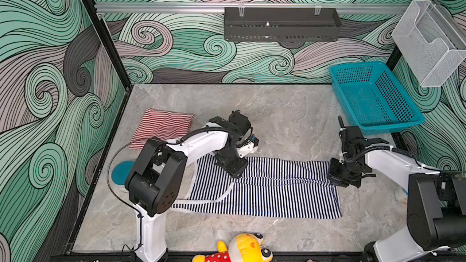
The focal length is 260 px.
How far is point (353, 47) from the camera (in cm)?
112.6
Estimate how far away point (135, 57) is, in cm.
116.1
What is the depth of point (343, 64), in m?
1.18
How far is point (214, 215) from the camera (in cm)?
85.6
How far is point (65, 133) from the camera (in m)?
0.85
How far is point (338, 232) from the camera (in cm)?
82.4
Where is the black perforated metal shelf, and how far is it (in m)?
(245, 24), 0.970 m
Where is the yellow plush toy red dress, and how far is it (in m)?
(247, 251), 0.721 m
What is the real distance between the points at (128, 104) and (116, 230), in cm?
52.6
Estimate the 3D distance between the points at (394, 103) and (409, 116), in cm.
9.5
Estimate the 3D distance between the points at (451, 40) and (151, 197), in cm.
95.2
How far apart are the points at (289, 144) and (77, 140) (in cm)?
76.1
